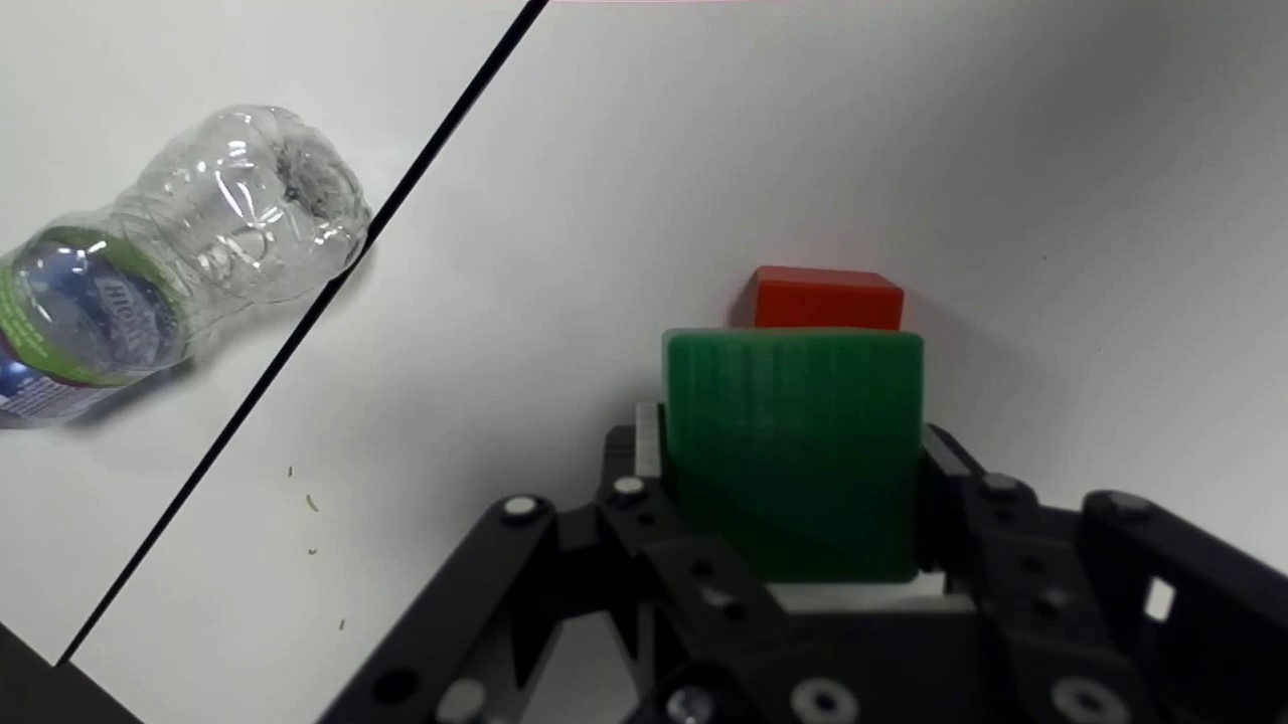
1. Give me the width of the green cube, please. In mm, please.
roughly 51 mm
